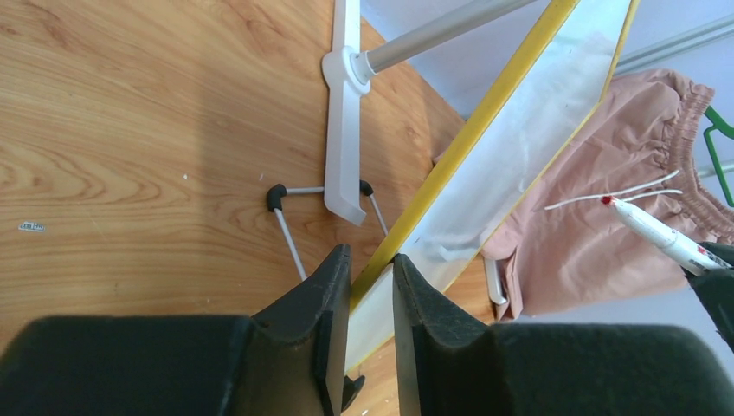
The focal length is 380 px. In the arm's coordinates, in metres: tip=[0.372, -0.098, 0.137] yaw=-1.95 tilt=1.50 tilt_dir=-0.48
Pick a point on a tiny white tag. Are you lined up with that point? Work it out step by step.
Tiny white tag: at (30, 227)
Spot straight below the gripper: (371, 258)
Error right in the picture: about -0.082 m
Error up in the picture: about 0.012 m
Picture right, in the arm's axes = (cos(yaw), sin(yaw)) = (cos(-1.95), sin(-1.95)) = (-0.370, -0.929)
Picture up, in the arm's axes = (-sin(yaw), cos(yaw)) = (0.929, -0.370)
Move = error right * picture right + error up * picture up = -0.082 * (-0.370, -0.929) + 0.012 * (0.929, -0.370) = (0.041, 0.072) m
Target = tip + move = (0.372, -0.098) + (0.041, 0.072) = (0.413, -0.026) m
Distance to move = sqrt(0.041^2 + 0.072^2) = 0.083 m
Lined up (within 0.02 m)? 0.083 >= 0.02, so no
